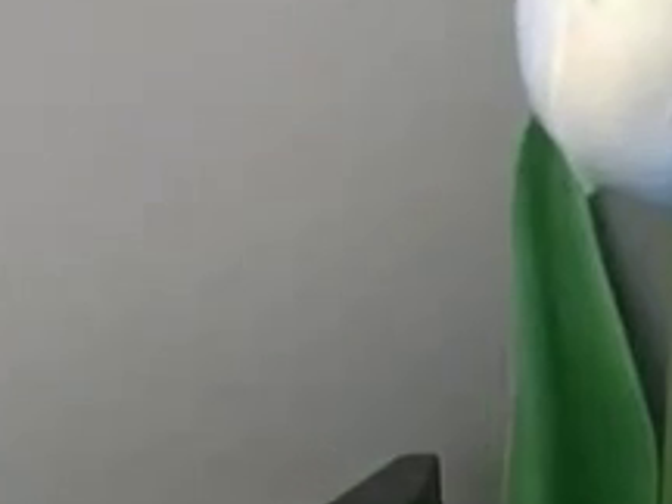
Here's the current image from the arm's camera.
A string stretched from pixel (x=315, y=206) to pixel (x=88, y=325) would measure three centimetres.
Measured from the camera, pixel (x=191, y=262) is eleven centimetres away.
As far as I can tell, pixel (x=88, y=325) is twelve centimetres from the camera.
The distance from the camera to pixel (x=315, y=206) is ten centimetres.
From pixel (x=399, y=325) to pixel (x=206, y=247) it is two centimetres.
From the lens, pixel (x=297, y=228) is about ten centimetres away.
The estimated depth of pixel (x=399, y=325) from the camera is ten centimetres.
